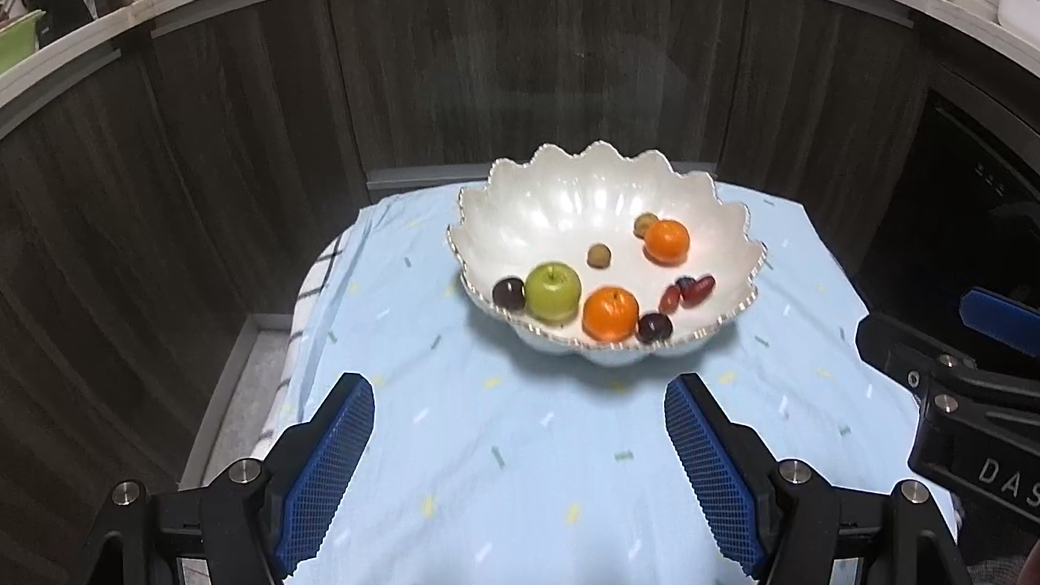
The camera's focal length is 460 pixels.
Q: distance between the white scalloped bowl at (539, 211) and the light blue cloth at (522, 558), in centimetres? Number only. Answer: 34.4
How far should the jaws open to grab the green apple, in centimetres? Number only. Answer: 4.7
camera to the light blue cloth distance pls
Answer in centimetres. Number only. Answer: 24.7
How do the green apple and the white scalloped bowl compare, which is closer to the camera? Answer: green apple
